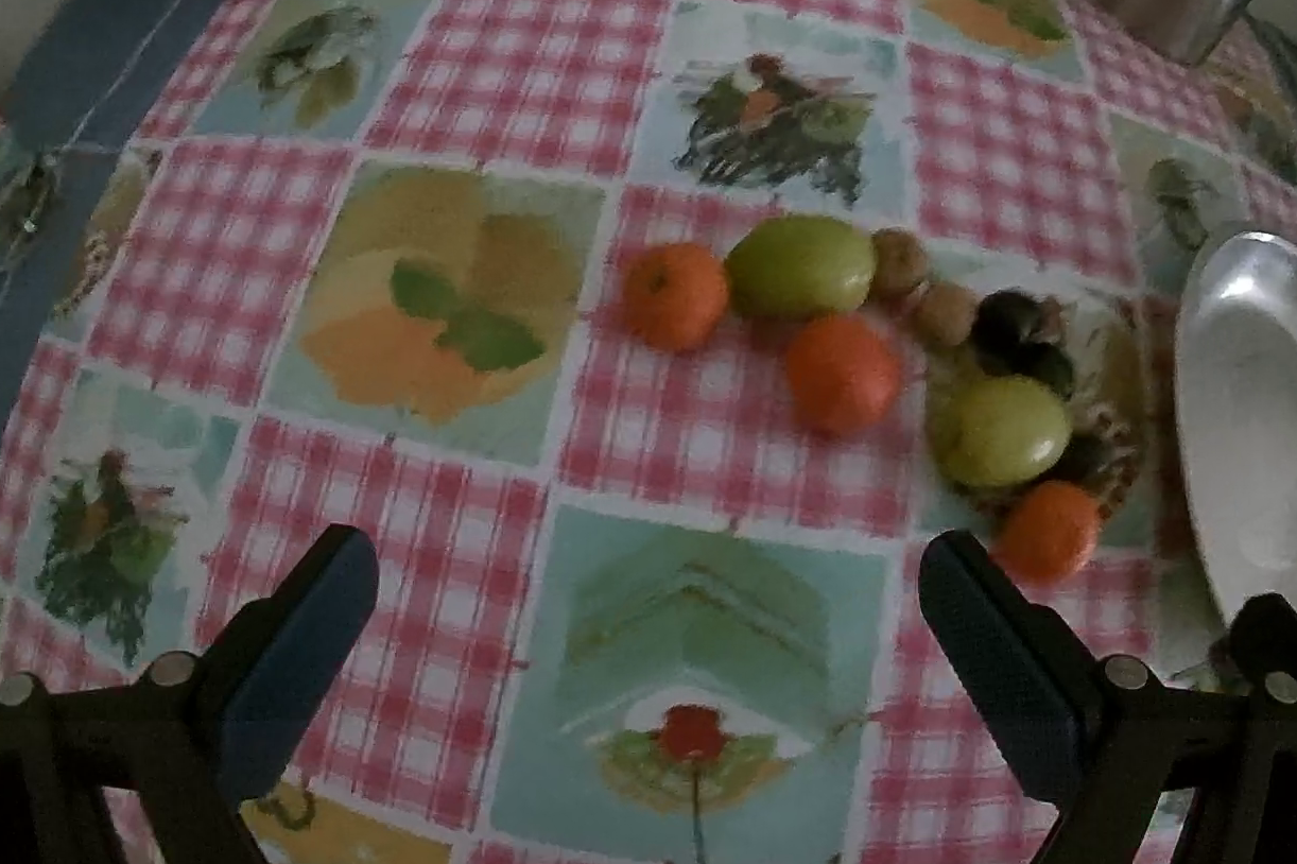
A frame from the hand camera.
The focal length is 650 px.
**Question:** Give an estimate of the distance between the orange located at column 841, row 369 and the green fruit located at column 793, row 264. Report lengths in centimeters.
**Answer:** About 4cm

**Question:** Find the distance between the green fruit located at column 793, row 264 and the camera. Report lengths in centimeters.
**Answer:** About 21cm

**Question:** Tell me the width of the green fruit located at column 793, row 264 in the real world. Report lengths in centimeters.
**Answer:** About 3cm

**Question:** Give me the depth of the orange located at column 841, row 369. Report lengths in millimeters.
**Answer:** About 194mm

